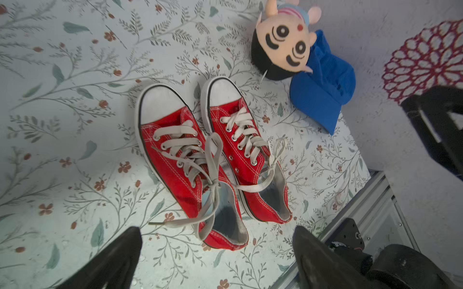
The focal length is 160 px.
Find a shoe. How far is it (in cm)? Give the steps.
Location: (182, 161)
Opposite edges: (157, 84), (201, 240)
Span in the image = √((201 - 157)² + (240 - 84)²) = 162 px
Actual span ≈ 21.5 cm
Distance from the camera = focal length · actual span / span in the image = 160 · 21.5 / 162 = 21.2 cm
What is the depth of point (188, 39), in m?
0.315
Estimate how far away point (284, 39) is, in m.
0.306
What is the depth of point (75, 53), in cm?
23.8
